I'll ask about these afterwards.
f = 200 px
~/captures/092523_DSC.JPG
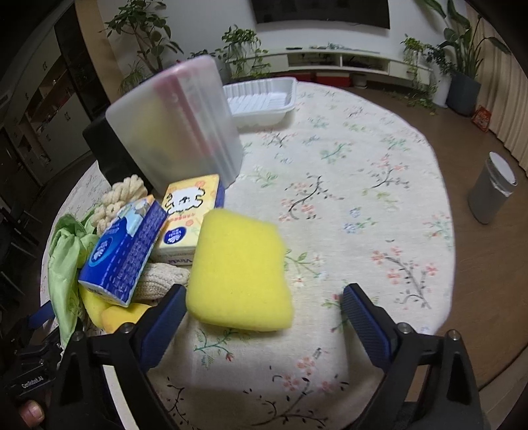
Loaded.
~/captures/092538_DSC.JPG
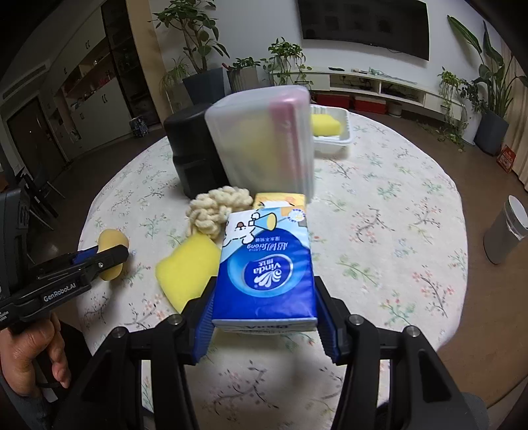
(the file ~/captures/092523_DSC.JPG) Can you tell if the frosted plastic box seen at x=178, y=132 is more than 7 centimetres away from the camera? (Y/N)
Y.
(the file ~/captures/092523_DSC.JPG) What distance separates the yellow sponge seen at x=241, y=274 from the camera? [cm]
10.3 centimetres.
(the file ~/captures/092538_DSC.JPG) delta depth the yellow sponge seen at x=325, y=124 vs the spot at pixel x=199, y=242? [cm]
14.5 centimetres.
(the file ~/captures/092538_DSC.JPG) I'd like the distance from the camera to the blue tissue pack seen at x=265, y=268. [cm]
10.6 centimetres.
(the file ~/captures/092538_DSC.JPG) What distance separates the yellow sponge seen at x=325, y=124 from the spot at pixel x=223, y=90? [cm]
200.0 centimetres.
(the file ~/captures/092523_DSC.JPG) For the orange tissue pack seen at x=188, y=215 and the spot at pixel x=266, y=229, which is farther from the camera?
The orange tissue pack seen at x=188, y=215.
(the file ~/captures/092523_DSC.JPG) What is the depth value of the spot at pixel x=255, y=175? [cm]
19.8 centimetres.
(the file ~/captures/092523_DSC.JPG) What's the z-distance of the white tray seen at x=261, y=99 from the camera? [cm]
33.5 centimetres.
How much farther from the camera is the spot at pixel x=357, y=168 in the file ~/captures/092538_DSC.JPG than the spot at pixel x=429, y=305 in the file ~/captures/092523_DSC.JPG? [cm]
17.0 centimetres.
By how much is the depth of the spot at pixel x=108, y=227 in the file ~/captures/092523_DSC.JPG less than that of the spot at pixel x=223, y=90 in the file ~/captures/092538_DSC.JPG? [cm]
164.4 centimetres.
